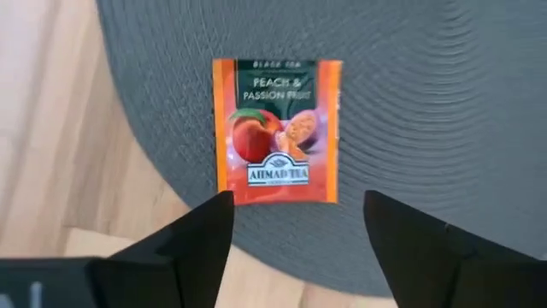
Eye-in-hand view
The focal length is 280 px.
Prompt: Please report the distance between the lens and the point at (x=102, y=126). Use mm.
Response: 141 millimeters.

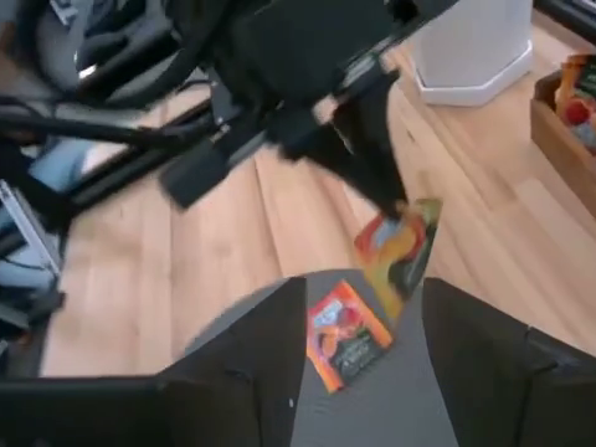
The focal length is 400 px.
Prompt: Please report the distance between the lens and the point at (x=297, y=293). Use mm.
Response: 92 millimeters.

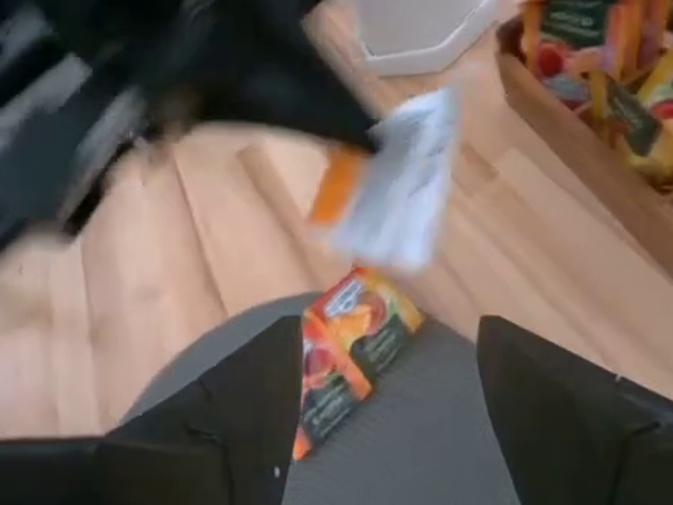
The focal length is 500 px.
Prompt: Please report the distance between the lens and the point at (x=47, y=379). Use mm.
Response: 467 millimeters.

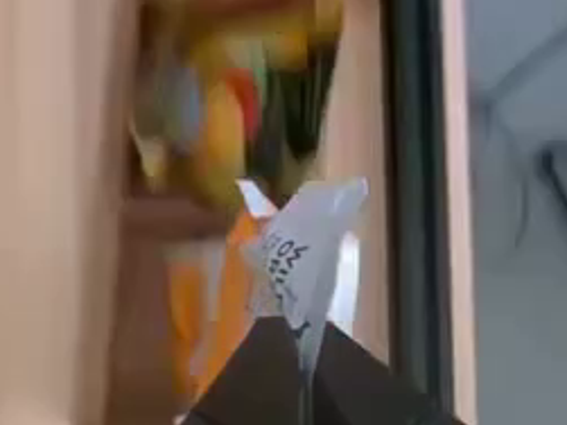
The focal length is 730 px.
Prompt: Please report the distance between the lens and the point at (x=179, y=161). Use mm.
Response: 260 millimeters.

